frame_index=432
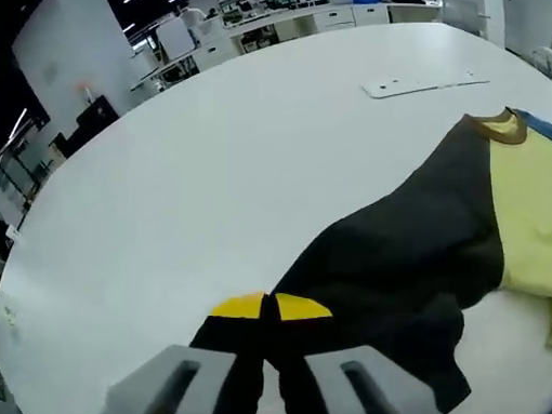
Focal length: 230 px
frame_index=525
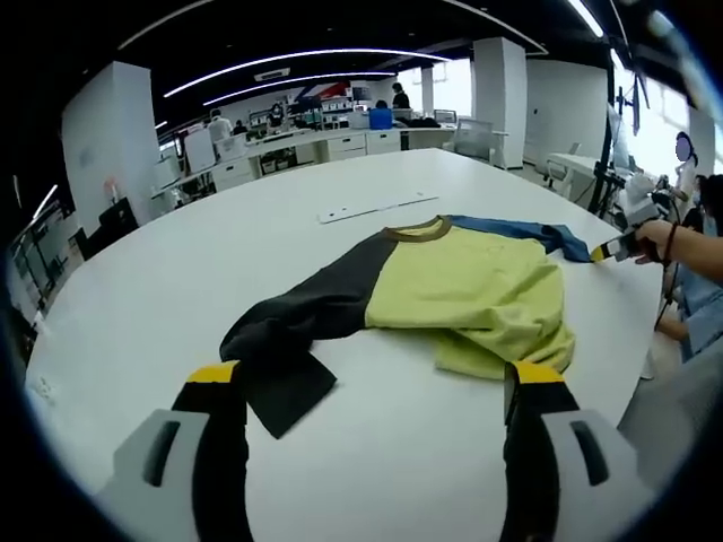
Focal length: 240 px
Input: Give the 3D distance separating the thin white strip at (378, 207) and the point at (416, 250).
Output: 7.7 in
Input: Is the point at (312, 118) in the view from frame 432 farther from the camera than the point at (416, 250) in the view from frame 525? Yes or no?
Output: no
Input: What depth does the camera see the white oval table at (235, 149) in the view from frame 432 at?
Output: 12.0 in
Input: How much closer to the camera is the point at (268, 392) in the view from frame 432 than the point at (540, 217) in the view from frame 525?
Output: 13.6 in
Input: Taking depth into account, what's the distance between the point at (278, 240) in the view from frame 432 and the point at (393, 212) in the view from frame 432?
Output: 3.9 in
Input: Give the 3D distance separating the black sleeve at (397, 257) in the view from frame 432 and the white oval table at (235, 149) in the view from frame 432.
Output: 9.6 in
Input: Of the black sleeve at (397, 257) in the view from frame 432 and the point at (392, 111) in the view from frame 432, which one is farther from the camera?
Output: the point at (392, 111) in the view from frame 432
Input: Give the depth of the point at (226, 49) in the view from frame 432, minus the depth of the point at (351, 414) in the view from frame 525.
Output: 57.2 in
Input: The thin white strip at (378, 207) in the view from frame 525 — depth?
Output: 21.0 in
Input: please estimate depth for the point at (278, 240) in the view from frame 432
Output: 7.7 in
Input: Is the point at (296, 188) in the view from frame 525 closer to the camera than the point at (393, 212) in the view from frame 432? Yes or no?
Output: no
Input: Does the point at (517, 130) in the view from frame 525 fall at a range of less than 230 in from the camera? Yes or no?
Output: yes
